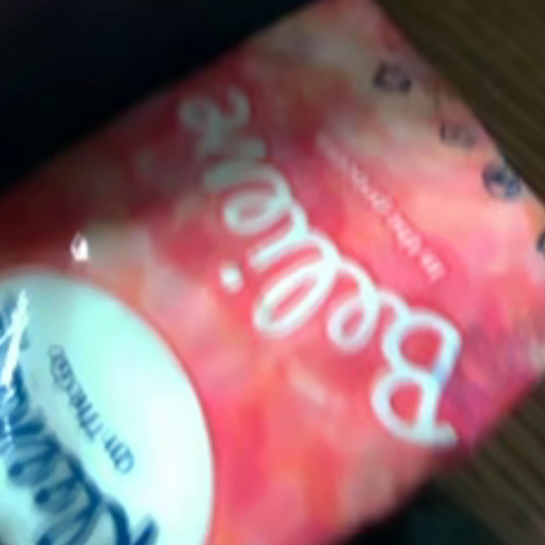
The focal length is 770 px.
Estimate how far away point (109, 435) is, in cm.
6.9
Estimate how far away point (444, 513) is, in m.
0.07
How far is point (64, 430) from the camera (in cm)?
6.9
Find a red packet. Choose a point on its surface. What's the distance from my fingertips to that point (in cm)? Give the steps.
Where the fingertips would meet: at (196, 482), depth ≈ 9.5 cm
Red packet: at (234, 324), depth ≈ 7.2 cm
Forward = object depth − fingertip depth = 7.2 − 9.5 = -2.3 cm
Right of the fingertips ≈ 0.4 cm
Down from the fingertips ≈ -2.3 cm
Distance = √(forward² + right² + down²) = √((-2.3)² + 0.4² + (-2.3)²) = 3.3 cm
